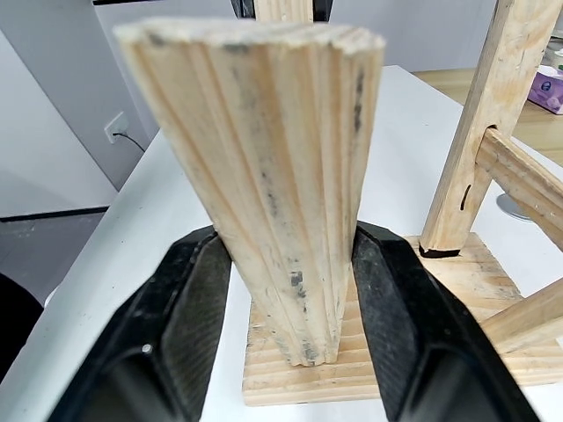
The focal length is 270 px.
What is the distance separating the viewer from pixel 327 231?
0.077 m

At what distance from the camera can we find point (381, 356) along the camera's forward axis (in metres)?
0.069

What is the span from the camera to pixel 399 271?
6.4cm

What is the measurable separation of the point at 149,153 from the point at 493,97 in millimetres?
545

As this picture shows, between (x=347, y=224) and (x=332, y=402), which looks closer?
(x=347, y=224)

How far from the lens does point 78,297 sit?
28.4 centimetres

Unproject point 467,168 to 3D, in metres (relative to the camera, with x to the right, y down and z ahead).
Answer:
(0.138, -0.039, 0.206)

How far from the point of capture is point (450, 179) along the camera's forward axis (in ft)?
0.701

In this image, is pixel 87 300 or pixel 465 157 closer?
pixel 465 157

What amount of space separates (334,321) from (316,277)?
4.9 cm

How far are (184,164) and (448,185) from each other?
22.0cm

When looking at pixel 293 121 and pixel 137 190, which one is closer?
pixel 293 121

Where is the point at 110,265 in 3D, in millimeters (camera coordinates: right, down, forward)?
(-209, 55, 315)

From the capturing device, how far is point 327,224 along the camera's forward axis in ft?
0.245

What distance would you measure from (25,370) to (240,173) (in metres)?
0.307

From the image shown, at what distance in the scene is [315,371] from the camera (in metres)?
0.190

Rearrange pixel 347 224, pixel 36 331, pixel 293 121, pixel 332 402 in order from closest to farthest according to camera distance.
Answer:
pixel 293 121
pixel 347 224
pixel 332 402
pixel 36 331

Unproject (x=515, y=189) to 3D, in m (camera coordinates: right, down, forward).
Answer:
(0.141, -0.018, 0.165)

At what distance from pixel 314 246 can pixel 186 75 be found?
0.174 feet

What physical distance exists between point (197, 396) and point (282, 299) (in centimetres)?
4.2

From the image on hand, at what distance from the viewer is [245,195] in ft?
0.217

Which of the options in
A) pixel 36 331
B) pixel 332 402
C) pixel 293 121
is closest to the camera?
pixel 293 121

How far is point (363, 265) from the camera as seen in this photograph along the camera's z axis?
3.18 inches
